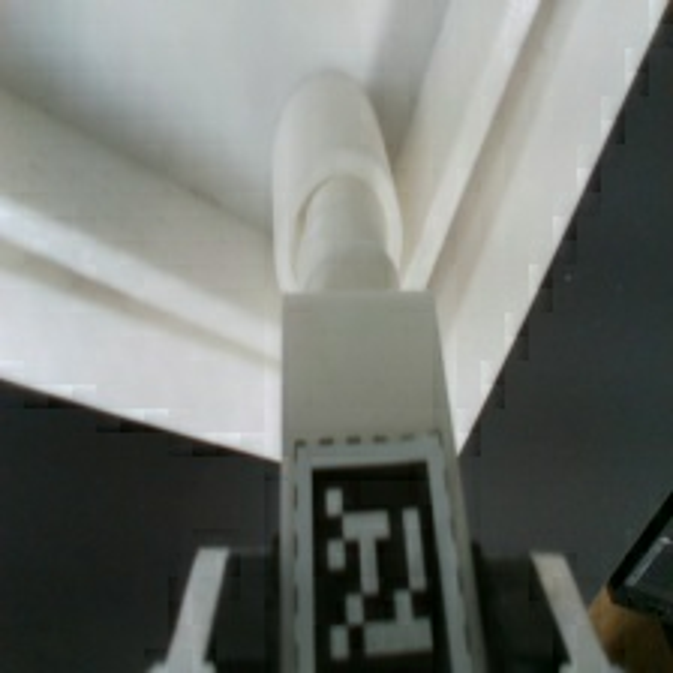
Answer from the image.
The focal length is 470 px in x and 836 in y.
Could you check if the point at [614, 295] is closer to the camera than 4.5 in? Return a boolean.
false

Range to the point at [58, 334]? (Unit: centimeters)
I'd estimate 12.0 cm.

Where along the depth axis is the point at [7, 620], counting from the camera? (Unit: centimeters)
It's roughly 19.9 cm from the lens.

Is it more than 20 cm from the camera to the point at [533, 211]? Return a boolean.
false

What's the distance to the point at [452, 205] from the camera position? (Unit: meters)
Maybe 0.120 m.

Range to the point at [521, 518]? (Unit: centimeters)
About 22.4 cm from the camera.

